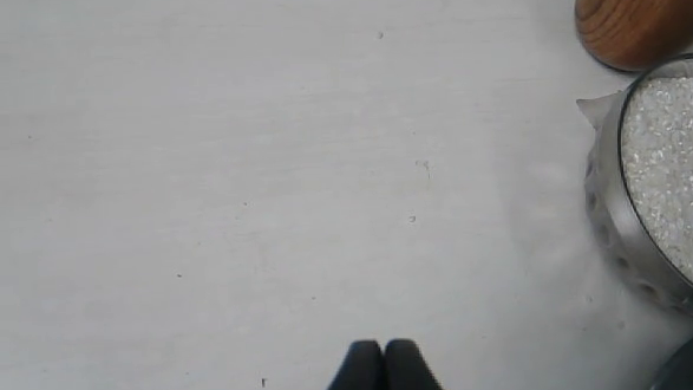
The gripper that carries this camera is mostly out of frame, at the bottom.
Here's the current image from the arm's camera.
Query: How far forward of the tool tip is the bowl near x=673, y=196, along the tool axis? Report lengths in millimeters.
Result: 173
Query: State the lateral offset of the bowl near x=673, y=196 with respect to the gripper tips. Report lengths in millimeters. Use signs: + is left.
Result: -143
